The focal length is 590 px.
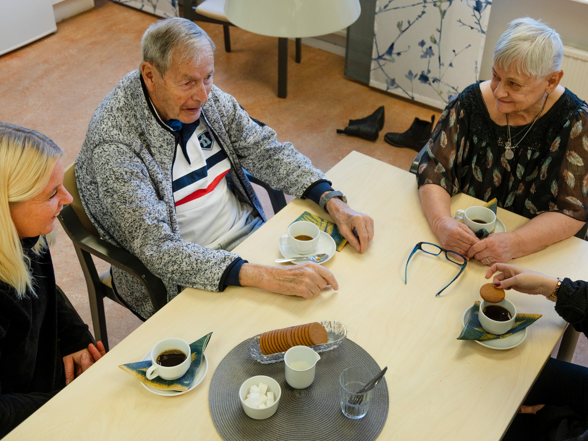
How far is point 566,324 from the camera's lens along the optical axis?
1.48 meters

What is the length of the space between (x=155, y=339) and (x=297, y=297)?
369 millimetres

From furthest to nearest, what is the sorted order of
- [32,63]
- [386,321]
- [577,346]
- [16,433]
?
[32,63] → [577,346] → [386,321] → [16,433]

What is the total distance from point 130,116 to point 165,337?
0.69 metres

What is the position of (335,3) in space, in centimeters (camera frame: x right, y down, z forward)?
(10, -53, 141)

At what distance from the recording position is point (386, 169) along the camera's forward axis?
2.05 metres

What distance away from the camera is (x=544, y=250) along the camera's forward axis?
1700 millimetres

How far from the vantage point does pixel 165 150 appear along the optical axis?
1.80 m

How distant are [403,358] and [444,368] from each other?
0.10 metres

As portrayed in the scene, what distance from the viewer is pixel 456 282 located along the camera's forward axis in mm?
1595

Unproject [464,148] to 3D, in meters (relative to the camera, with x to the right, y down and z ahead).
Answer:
(0.58, -0.25, 1.97)

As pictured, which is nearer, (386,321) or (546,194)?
(386,321)

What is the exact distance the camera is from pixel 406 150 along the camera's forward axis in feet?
12.1

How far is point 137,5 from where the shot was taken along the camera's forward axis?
514 cm

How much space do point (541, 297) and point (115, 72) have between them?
3636 millimetres

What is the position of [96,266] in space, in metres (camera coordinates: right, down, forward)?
(-0.94, 0.22, 2.86)

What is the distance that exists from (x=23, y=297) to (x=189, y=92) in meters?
0.72

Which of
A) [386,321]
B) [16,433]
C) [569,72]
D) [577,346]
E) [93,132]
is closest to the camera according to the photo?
[16,433]

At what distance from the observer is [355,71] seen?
14.2 ft

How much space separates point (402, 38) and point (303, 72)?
0.86 m

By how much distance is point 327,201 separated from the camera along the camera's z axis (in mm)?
1825

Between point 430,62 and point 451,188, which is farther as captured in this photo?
point 430,62

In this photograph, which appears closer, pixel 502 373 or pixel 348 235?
pixel 502 373
